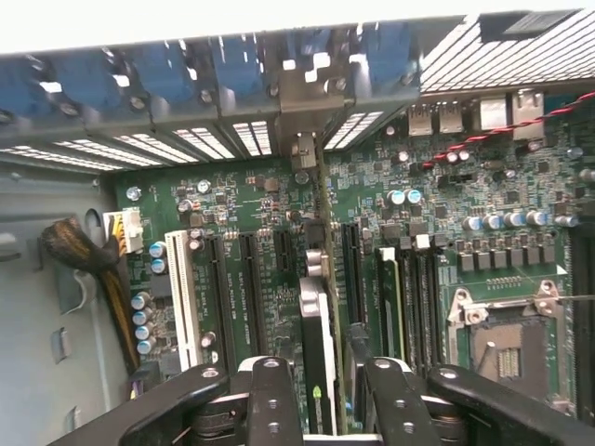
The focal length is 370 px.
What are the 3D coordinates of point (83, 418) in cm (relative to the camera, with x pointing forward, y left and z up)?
(17.5, 10.3, -9.3)

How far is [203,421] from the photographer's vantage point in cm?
9.3

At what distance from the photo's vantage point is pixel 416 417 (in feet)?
0.265

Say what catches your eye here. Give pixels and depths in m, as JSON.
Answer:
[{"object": "gpu", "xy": [318, 345], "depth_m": 0.154}, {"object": "motherboard", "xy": [243, 199], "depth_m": 0.220}]

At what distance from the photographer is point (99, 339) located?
0.196 meters

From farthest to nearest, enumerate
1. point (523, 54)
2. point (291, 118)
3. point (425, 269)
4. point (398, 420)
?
point (425, 269) → point (523, 54) → point (291, 118) → point (398, 420)

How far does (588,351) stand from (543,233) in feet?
0.273

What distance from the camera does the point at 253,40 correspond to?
0.311 feet

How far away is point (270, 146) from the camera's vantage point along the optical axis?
0.177 meters

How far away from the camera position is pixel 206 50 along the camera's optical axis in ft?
0.334

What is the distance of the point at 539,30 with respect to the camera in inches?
3.51

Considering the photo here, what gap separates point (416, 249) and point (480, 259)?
4.3cm

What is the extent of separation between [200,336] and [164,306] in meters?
0.029

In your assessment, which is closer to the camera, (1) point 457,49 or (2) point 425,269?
(1) point 457,49

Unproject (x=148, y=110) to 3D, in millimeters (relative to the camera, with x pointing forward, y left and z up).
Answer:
(109, 44, 35)

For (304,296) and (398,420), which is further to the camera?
(304,296)

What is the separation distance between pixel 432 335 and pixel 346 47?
0.184 m

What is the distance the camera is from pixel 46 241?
0.150 metres
